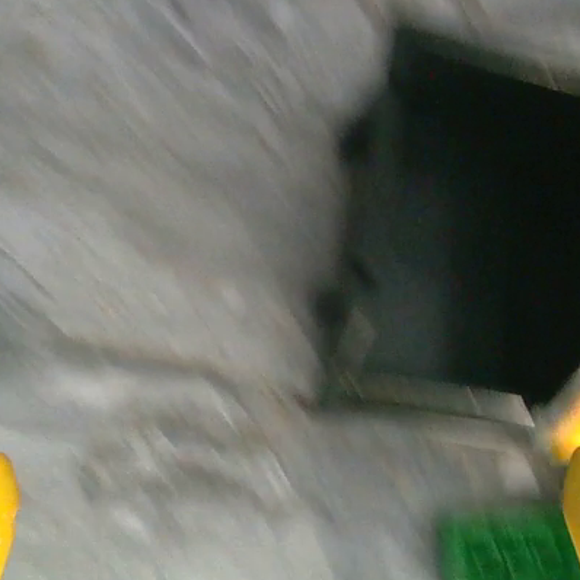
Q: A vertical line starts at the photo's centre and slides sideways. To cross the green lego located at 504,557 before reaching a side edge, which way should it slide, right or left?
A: right
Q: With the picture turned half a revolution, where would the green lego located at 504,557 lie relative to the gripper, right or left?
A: left
